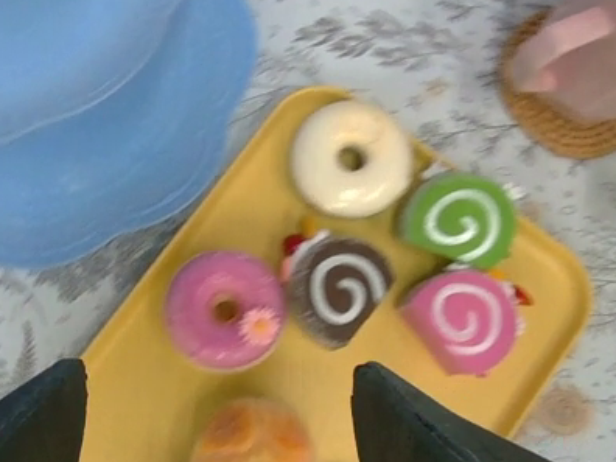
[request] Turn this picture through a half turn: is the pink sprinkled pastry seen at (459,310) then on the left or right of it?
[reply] Left
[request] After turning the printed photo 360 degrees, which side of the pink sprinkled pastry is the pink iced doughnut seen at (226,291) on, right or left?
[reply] Left
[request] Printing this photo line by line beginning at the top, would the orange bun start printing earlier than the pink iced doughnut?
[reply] No
